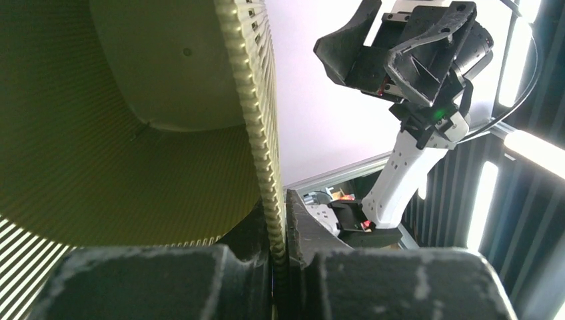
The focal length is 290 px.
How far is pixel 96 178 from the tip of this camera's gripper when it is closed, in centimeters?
13.4

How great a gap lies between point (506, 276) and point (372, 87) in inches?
127.82

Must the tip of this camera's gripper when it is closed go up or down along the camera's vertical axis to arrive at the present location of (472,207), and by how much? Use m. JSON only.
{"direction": "down", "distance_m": 0.471}

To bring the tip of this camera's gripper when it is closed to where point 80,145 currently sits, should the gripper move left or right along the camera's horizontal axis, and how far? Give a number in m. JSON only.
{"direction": "left", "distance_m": 0.138}

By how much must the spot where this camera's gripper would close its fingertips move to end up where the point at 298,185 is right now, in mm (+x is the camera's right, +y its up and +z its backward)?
(44, -52, -699)

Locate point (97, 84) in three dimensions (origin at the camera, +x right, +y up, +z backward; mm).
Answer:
(-140, 58, -213)

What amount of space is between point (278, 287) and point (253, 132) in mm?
48

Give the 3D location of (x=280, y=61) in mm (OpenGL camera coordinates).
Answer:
(-7, 228, -651)

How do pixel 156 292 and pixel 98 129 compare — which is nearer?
pixel 156 292

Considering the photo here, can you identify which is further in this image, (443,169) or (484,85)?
(443,169)

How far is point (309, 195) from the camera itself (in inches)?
33.39

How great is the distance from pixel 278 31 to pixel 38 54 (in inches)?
20.06

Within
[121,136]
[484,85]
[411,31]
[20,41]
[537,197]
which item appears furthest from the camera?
[537,197]

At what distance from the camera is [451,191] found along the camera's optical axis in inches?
129.43

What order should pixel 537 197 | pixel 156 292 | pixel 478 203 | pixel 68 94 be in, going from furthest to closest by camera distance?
pixel 478 203 > pixel 537 197 > pixel 68 94 > pixel 156 292

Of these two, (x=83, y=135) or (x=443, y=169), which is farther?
(x=443, y=169)

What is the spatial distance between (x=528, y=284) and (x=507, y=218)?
0.551 meters

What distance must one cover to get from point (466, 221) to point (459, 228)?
17.5cm

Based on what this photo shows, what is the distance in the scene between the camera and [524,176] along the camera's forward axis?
2307 mm

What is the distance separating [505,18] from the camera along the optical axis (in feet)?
2.411

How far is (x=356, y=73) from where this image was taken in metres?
0.325

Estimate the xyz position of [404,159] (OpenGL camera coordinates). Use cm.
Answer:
(19.0, 0.4, -45.2)

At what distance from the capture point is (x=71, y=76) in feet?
0.636

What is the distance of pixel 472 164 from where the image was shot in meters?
2.883

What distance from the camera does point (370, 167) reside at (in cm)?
87.2

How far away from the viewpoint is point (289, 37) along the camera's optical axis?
627 millimetres
